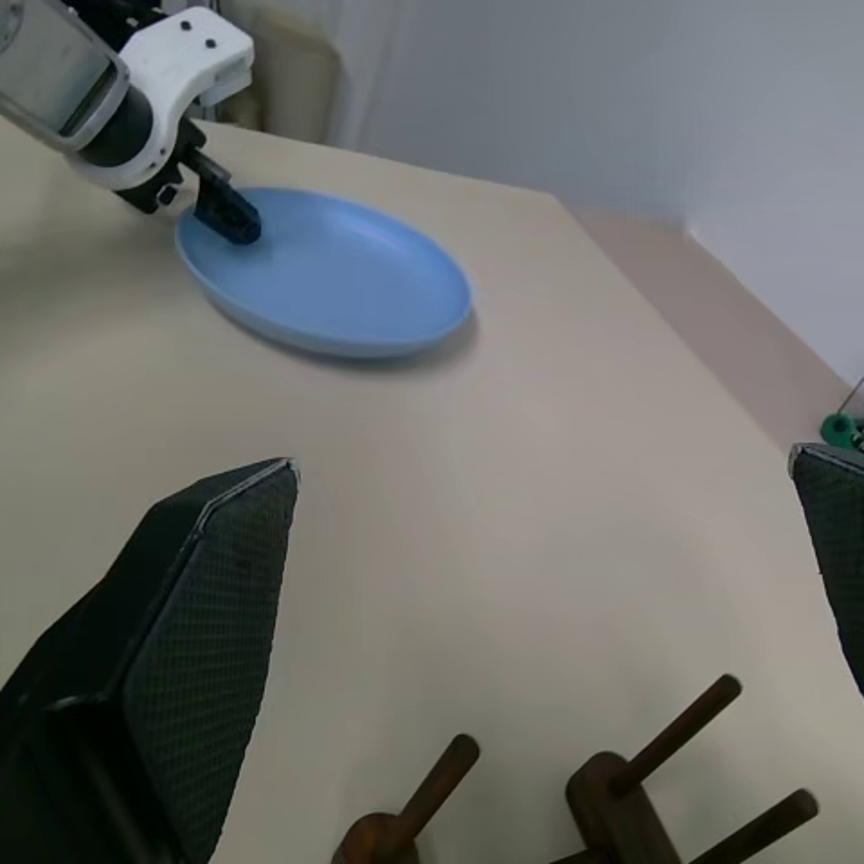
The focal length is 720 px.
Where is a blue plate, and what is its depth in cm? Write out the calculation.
Pixel: (409, 301)
Opposite edges: (177, 237), (468, 310)
Span in the image = √((468 − 177)² + (310 − 237)²) = 300 px
Real span ≈ 19.0 cm
Depth = focal length × real span ÷ span in the image = 720 × 19.0 ÷ 300 = 45.6 cm
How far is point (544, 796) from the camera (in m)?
0.27
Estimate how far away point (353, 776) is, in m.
0.25
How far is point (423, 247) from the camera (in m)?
0.54
